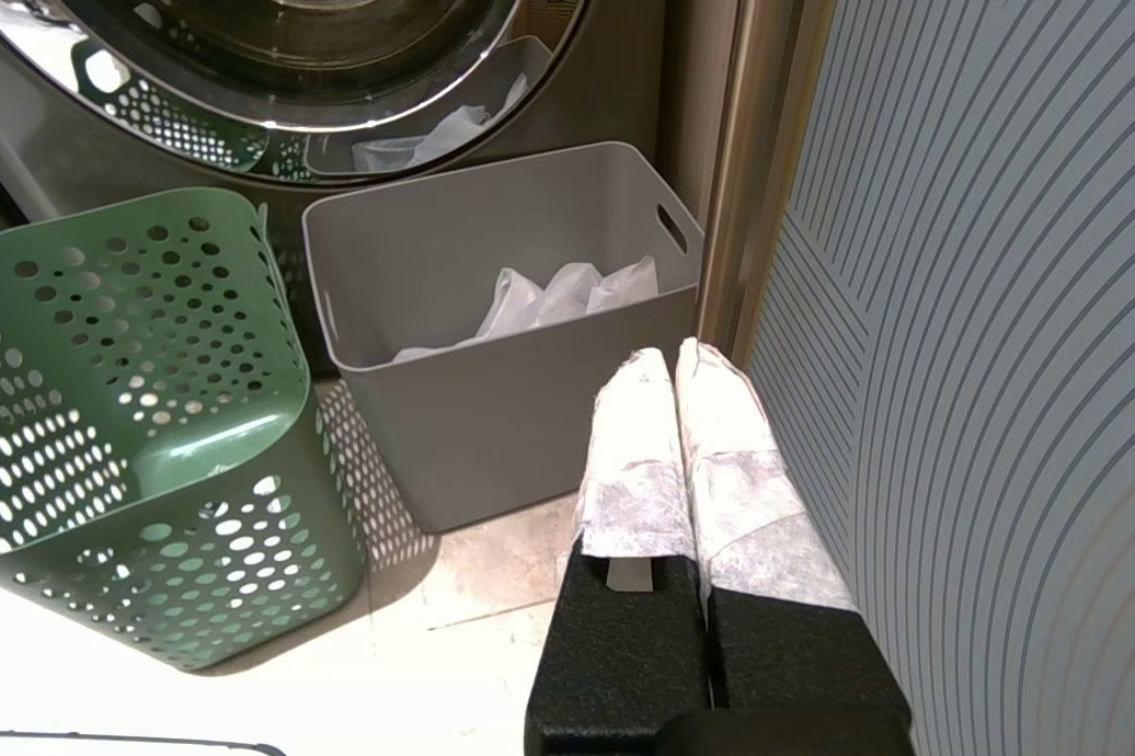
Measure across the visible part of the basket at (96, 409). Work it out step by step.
Actual size ~ 42.2 cm
Opposite edges: (38, 224), (177, 668)
Apparent size = sqrt((177 - 38)**2 + (668 - 224)**2) = 465 px
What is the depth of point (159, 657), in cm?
60.8
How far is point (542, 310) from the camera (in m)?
0.714
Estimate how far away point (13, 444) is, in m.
0.614
